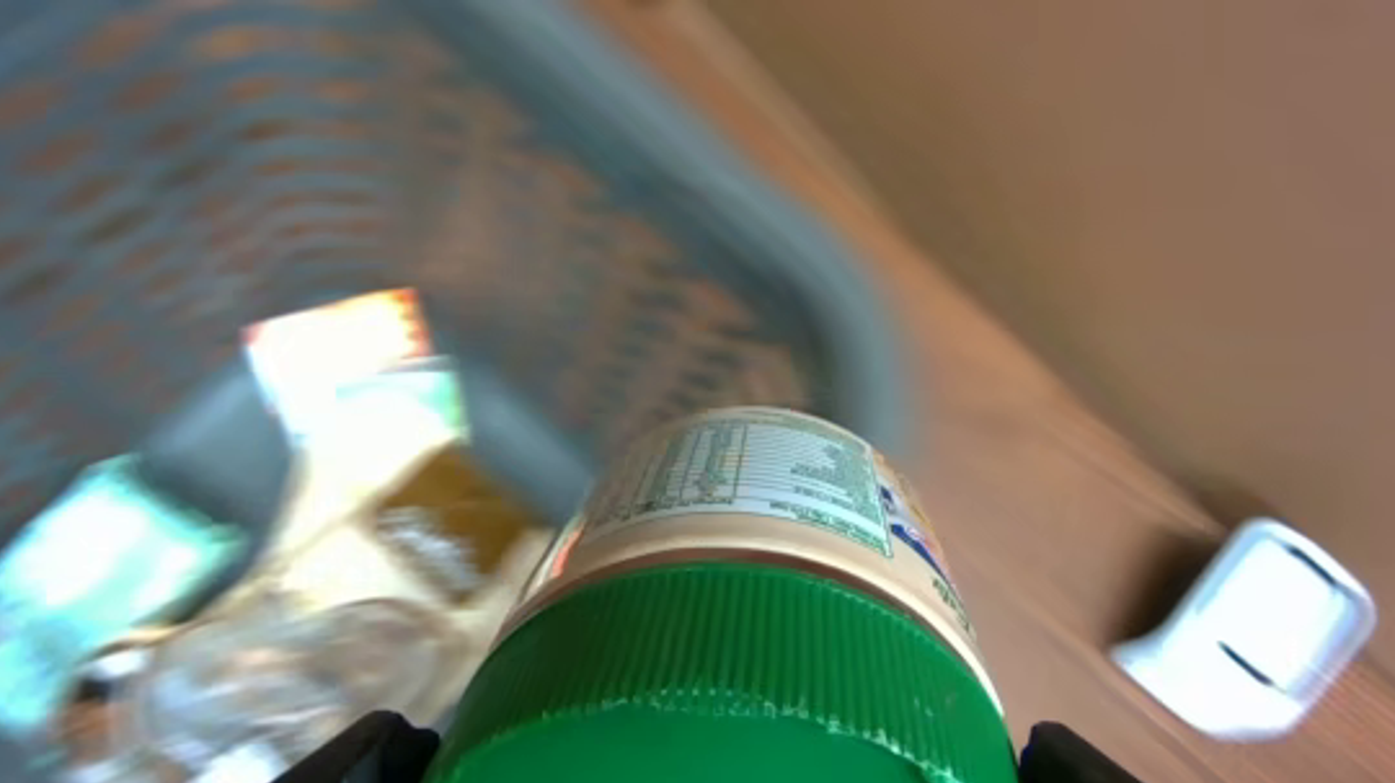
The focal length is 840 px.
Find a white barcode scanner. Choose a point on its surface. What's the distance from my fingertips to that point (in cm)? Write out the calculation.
Where the fingertips would meet: at (705, 763), depth ≈ 9.5 cm
White barcode scanner: at (1249, 629), depth ≈ 54.1 cm
Ahead = object depth − fingertip depth = 54.1 − 9.5 = 44.6 cm
Right of the fingertips ≈ 34.8 cm
Down from the fingertips ≈ 7.2 cm
Distance = √(ahead² + right² + down²) = √(44.6² + 34.8² + 7.2²) = 57.0 cm
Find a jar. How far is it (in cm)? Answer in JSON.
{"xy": [760, 505], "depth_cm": 10.1}
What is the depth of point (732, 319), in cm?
30.9
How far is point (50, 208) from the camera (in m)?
0.297
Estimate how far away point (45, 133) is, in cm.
27.9
